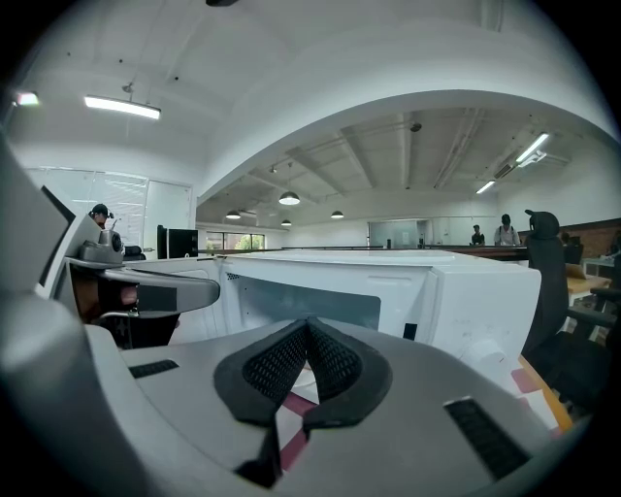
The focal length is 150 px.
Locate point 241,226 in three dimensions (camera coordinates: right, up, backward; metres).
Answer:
(-2.485, 0.724, -5.124)

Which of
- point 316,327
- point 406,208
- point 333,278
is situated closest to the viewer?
point 316,327

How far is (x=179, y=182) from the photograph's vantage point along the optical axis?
2.315 meters

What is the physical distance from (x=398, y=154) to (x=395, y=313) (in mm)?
4198

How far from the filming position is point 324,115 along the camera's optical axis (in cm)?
109.9

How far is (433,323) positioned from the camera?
0.283 ft

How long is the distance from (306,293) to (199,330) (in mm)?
329

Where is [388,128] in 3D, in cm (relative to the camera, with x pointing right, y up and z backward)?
(159.6, 234.5, -224.6)

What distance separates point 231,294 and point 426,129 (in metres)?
3.814

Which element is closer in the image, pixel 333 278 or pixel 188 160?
pixel 333 278

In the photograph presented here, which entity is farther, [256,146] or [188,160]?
[188,160]

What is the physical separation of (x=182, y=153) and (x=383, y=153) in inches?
177.98

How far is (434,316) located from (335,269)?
103 mm

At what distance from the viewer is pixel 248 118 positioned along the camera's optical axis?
67.20 inches

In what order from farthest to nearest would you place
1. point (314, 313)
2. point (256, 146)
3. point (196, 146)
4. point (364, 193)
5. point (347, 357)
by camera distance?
point (364, 193), point (196, 146), point (256, 146), point (314, 313), point (347, 357)

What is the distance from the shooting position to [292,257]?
18.7cm

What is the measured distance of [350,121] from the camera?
3.670ft

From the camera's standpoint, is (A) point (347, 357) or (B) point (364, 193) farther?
(B) point (364, 193)

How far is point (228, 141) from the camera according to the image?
201.4 centimetres

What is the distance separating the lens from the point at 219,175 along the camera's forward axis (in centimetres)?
217.3

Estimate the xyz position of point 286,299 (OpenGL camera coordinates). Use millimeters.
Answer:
(-73, -178, -473)

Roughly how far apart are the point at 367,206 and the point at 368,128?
108.10 inches

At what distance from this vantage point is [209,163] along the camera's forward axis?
245.5cm
